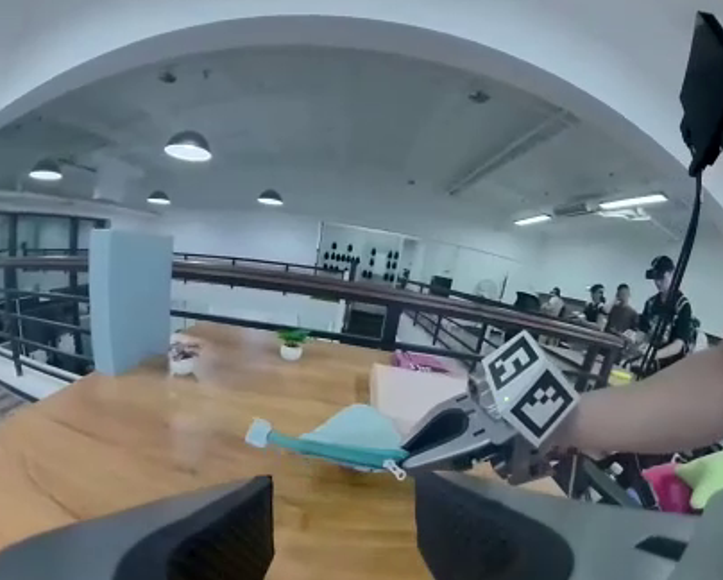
Compare pixel (97, 269) with pixel (582, 364): which one is closer to the camera?
Pixel (97, 269)
What's farther from the viewpoint: pixel (407, 494) or pixel (297, 281)?
Pixel (297, 281)
Is it pixel (330, 95) or pixel (337, 120) that's closer to the camera?
Pixel (330, 95)
How far off is pixel (582, 364) from pixel (297, 281)? No need to be exact.
169 centimetres
What's the distance to pixel (269, 124) from the camera position? No need to be exact.
415 centimetres
how far away is pixel (330, 95) from pixel (407, 494)
No need to be exact.
432 centimetres
From pixel (337, 120), how far is pixel (97, 269)? No need to be exact.
450 centimetres
